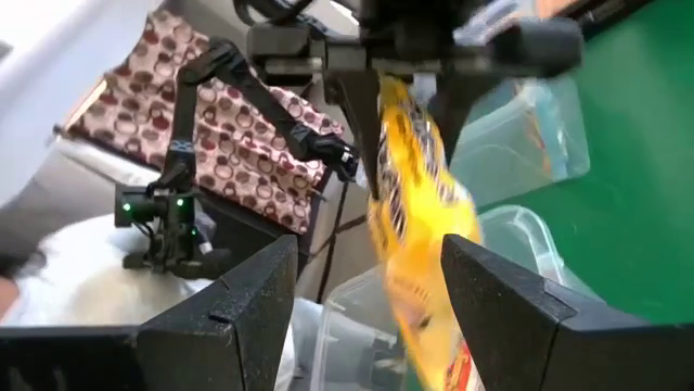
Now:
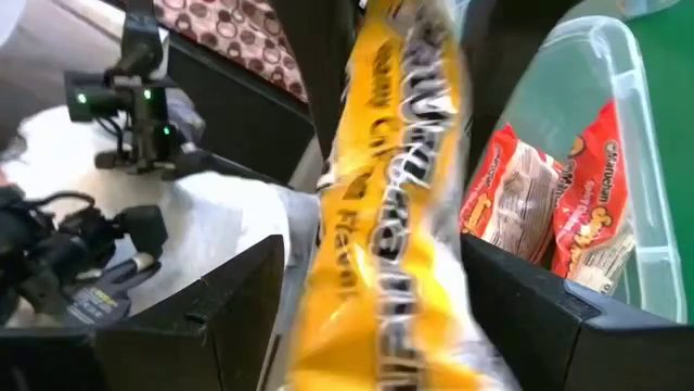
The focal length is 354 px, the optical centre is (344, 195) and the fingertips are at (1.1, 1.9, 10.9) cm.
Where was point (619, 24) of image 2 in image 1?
[532, 214]
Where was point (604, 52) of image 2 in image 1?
[527, 236]
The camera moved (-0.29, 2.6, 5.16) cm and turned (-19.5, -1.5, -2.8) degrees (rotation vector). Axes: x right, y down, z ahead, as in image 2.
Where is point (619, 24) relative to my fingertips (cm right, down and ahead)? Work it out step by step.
Match in image 1: (532, 214)
Lens distortion: small
With the camera's turn undone = (532, 214) rotated by (19.5, 1.5, 2.8) degrees = (553, 100)
Parallax in y = 100 - 24 = 76 px
Pixels from centre = 100 - 195 = -95 px
Depth = (focal length * move down - pixels from centre * move ahead) / parallax = (354 * 2.6 - (-95) * 5.16) / 76 = (920.4 - (-490.2)) / 76 = 1410.6 / 76 = 18.6 cm
Right of the camera ≈ 14.7 cm
Down from the camera ≈ -9.1 cm
Offset = (right, down, depth) - fingertips = (14.7, -9.1, 18.6) - (1.1, 1.9, 10.9) = (13.6, -11.0, 7.7) cm
Between the fingers? no
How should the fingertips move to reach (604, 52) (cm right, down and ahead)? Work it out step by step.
Match in image 1: (527, 236)
Lens distortion: small
With the camera's turn undone = (527, 236) rotated by (19.5, 1.5, 2.8) degrees = (542, 123)
Parallax in y = 123 - 52 = 71 px
Pixels from centre = 123 - 195 = -72 px
Depth = (focal length * move down - pixels from centre * move ahead) / parallax = (354 * 2.6 - (-72) * 5.16) / 71 = (920.4 - (-371.52)) / 71 = 1291.92 / 71 = 18.2 cm
Right of the camera ≈ 13.6 cm
Down from the camera ≈ -7.4 cm
Offset = (right, down, depth) - fingertips = (13.6, -7.4, 18.2) - (1.1, 1.9, 10.9) = (12.5, -9.3, 7.3) cm
Between the fingers? no
